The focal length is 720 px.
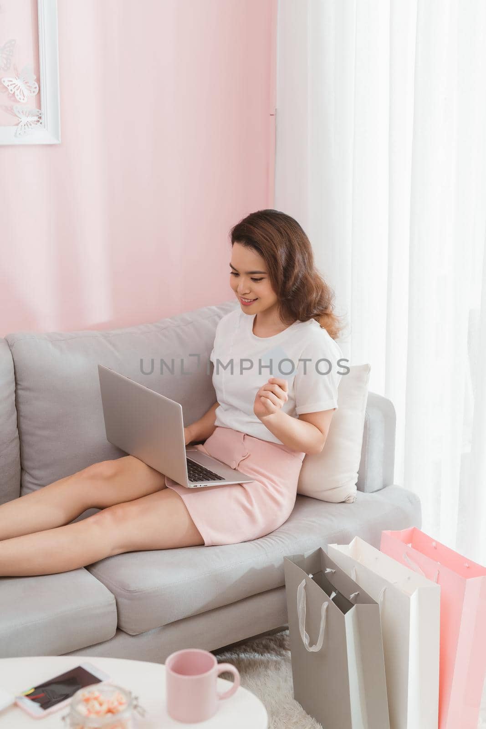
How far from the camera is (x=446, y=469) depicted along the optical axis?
2.09 m

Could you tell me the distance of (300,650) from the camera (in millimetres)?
1621

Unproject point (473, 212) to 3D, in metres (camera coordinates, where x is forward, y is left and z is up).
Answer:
(1.94, -0.63, 0.41)

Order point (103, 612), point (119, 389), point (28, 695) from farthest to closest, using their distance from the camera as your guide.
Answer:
point (119, 389), point (103, 612), point (28, 695)

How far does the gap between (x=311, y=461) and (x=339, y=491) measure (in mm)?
113

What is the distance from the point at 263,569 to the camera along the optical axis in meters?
1.71

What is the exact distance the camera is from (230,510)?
1.77m

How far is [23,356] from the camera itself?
195 centimetres

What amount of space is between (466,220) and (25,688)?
5.07 ft

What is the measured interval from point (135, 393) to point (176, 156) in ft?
3.50

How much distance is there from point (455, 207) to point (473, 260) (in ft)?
0.50

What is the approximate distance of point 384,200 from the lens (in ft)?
7.44

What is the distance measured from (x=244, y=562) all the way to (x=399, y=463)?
0.80m

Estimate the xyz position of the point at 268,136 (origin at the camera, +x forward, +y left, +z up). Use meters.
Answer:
(2.68, -0.10, 0.85)

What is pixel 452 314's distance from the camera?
204cm

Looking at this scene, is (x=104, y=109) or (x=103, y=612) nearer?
(x=103, y=612)

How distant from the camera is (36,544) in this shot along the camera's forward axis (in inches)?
62.2

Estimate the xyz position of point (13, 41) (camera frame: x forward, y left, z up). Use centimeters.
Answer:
(205, 66, 93)

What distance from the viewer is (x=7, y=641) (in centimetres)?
142

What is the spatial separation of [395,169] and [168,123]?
31.5 inches

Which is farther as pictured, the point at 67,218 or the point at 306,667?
the point at 67,218

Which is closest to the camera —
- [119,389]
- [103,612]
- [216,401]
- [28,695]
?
[28,695]
